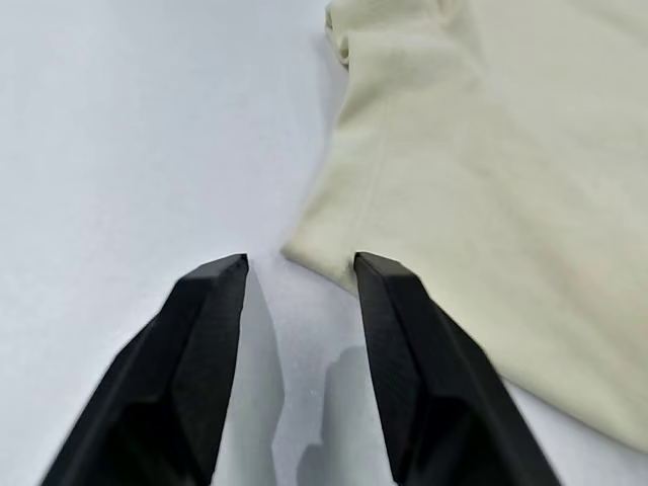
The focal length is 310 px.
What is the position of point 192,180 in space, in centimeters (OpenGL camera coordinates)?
(-5.0, 2.9, -11.7)

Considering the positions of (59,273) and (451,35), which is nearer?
(59,273)

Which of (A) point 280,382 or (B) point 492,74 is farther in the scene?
(B) point 492,74

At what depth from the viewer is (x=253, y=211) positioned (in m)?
0.12

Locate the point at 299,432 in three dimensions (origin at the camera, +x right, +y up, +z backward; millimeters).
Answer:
(-8, -55, -96)

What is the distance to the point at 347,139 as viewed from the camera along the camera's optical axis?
126 millimetres

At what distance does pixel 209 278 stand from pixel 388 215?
7.0cm

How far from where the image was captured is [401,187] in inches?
4.73

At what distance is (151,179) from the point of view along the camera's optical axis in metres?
0.12

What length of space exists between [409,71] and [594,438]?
0.16m

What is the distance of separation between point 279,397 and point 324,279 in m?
0.04

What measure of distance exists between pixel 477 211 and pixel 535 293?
0.04 meters

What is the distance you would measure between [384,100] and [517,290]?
0.309ft

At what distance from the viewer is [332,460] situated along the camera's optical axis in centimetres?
9.5

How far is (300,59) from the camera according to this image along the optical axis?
0.14m

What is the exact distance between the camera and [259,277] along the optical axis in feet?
0.35

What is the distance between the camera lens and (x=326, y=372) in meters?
0.10

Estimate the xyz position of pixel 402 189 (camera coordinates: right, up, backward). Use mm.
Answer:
(31, 26, -120)

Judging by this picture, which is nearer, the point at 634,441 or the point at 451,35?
the point at 634,441

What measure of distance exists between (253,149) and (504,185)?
10.4 centimetres

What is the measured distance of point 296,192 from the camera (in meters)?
0.12
